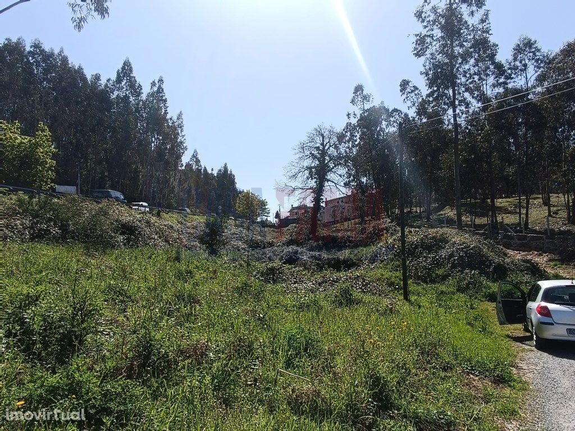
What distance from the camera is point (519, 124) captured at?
26141 mm

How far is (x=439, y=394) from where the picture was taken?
4980 millimetres

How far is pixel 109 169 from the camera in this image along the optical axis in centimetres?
5275

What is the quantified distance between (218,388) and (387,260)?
54.2 ft

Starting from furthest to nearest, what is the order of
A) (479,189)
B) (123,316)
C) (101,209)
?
(479,189), (101,209), (123,316)

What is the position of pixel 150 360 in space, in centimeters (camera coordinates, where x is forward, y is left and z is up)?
(456, 191, -202)

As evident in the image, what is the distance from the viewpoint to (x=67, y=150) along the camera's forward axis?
5031 cm

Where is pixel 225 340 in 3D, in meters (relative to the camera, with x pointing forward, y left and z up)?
(5.71, 1.09, -2.19)

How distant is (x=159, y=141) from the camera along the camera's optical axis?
49844 mm

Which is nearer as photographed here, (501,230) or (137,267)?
(137,267)

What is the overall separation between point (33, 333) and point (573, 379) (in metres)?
8.86

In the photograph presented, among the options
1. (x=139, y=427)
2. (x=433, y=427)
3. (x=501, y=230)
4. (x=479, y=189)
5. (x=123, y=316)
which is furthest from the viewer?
(x=479, y=189)

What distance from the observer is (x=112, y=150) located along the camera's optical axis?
49906mm

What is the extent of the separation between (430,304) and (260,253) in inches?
507

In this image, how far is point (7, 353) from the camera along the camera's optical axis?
390 centimetres

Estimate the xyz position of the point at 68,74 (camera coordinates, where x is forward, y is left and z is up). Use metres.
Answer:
(46.34, 31.18, 20.00)

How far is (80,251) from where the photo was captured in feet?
41.0

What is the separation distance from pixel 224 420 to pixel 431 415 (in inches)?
106

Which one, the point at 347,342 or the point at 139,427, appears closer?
the point at 139,427

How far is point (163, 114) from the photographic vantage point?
48.2 meters

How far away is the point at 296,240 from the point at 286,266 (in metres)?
11.4

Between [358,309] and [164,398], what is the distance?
695 centimetres

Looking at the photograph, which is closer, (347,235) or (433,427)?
(433,427)
